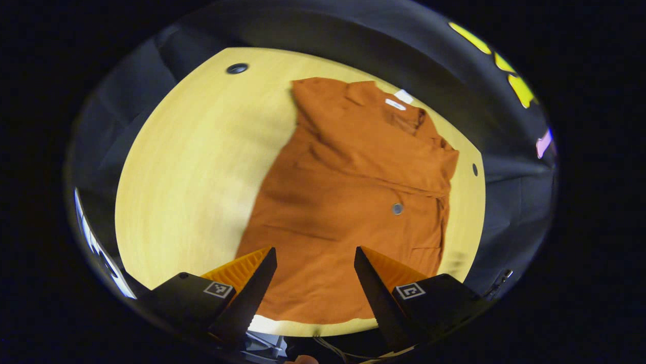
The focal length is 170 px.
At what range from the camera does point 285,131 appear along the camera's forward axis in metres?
0.259

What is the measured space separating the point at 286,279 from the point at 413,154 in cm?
36.9

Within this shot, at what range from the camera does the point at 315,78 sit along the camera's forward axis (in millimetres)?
278

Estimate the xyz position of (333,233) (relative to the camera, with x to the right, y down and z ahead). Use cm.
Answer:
(1.6, 9.2, 24.4)

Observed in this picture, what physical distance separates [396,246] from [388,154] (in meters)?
0.205

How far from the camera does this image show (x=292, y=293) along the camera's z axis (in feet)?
0.665

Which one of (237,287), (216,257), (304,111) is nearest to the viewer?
(237,287)

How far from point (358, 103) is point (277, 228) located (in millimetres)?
301

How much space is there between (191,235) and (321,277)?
22.6 cm

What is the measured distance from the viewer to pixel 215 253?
0.623 ft

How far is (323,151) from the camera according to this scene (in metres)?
0.265

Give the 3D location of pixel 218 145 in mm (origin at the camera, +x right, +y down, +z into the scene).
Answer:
(-172, -70, 224)

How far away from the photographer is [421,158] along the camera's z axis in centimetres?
32.1

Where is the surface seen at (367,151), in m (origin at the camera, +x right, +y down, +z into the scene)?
(0.081, -0.064, 0.286)

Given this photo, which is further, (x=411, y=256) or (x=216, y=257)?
(x=411, y=256)

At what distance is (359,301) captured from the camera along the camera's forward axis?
22.2 cm

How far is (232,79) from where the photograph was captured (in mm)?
250

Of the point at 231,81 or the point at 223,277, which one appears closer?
the point at 223,277

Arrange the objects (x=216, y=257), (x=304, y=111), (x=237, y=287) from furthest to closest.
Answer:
1. (x=304, y=111)
2. (x=216, y=257)
3. (x=237, y=287)

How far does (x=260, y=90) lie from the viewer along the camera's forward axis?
26.1 centimetres

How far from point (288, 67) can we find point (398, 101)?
27.3cm

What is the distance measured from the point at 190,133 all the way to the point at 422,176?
1.584 feet

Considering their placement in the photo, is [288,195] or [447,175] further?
[447,175]
